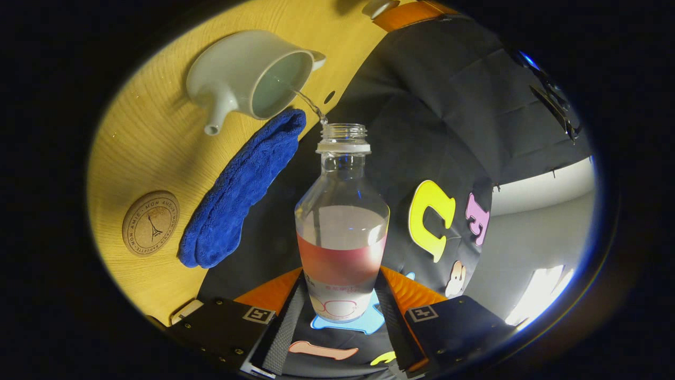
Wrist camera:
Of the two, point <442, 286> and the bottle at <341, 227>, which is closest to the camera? The bottle at <341, 227> sits closer.
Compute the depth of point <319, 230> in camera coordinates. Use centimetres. Roughly 8.6 cm from the viewpoint.
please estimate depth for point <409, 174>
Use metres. Around 0.657 m.
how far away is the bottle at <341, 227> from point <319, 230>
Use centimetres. About 1.2 cm apart.
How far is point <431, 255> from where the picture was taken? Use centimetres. It's about 61.2 cm away.
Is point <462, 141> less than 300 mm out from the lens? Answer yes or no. No
